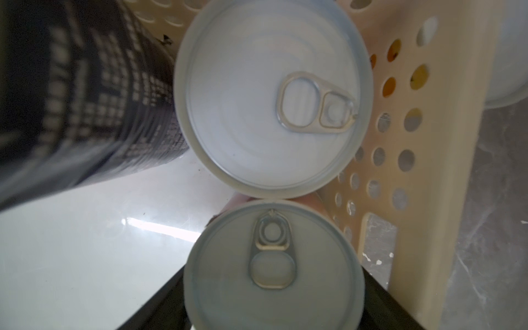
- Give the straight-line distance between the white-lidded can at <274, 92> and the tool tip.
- I'd put it at 8.1 cm.
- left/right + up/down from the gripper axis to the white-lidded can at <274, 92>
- It's 0.1 cm right and 7.9 cm up in the gripper's frame.
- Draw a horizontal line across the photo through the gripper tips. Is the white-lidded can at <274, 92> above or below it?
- The white-lidded can at <274, 92> appears above the gripper tips in the photo.
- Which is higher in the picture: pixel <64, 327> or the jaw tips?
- The jaw tips are higher in the picture.
